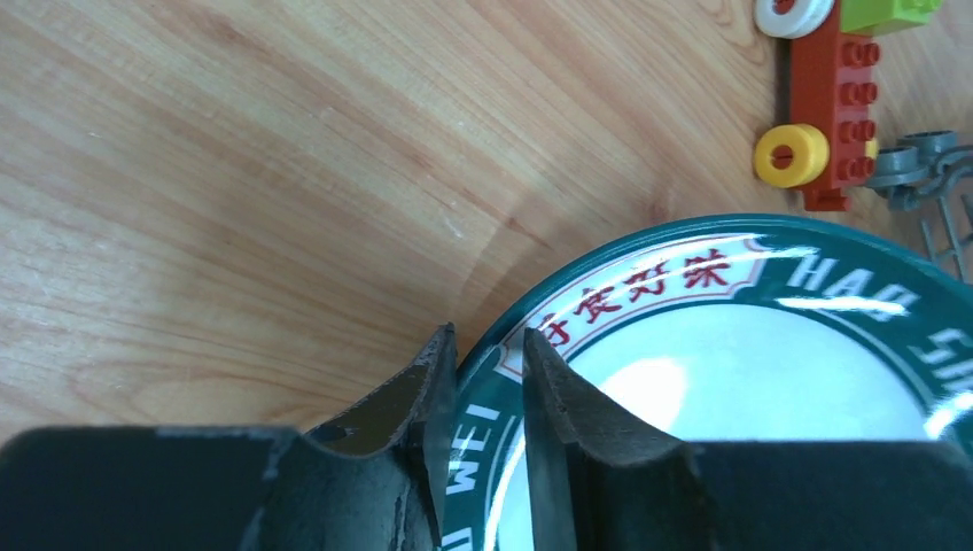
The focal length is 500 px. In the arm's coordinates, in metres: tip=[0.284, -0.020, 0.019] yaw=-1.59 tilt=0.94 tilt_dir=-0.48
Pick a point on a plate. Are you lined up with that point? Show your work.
Plate: pixel (764, 327)
Where the gripper would land, going straight down: (490, 338)
Offset right in the image ≈ 0.081 m
Offset up in the image ≈ 0.003 m
Image right, in the arm's axes = (cos(yaw), sin(yaw)) = (cos(-1.59), sin(-1.59)) = (-0.019, -1.000)
Image up, in the arm's axes = (-sin(yaw), cos(yaw)) = (1.000, -0.019)
Move = offset right × image right + offset up × image up = 0.081 × (-0.019, -1.000) + 0.003 × (1.000, -0.019) = (0.001, -0.081) m
New position = tip + move = (0.284, -0.020) + (0.001, -0.081) = (0.285, -0.101) m
Length of the move = √(0.001² + (-0.081)²) = 0.081 m
Lined up (within 0.02 m)? 0.081 ≥ 0.02, so no
